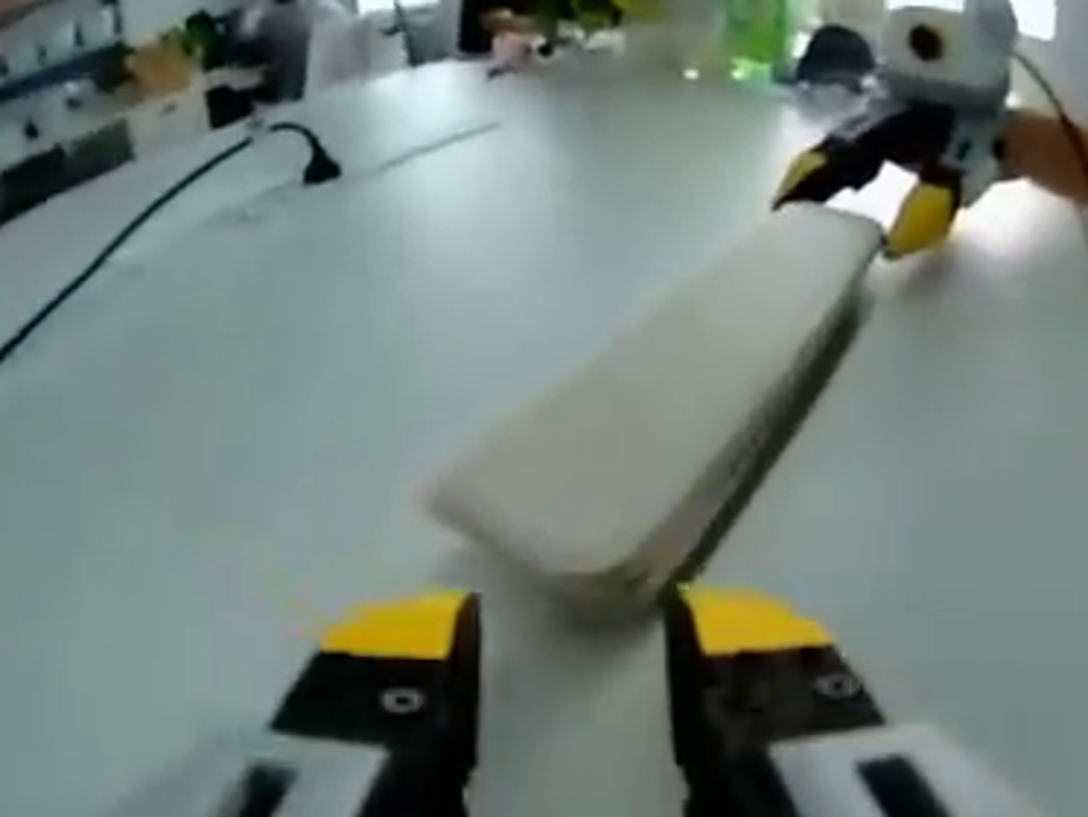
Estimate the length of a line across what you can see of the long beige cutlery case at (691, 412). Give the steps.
Real size ~ 6.6 cm
Edges: (627, 331), (754, 490)
Size in the image = sqrt((754 - 627)**2 + (490 - 331)**2) = 203 px
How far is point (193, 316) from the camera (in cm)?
29.7
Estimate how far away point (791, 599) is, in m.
0.142
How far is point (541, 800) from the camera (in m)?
0.101
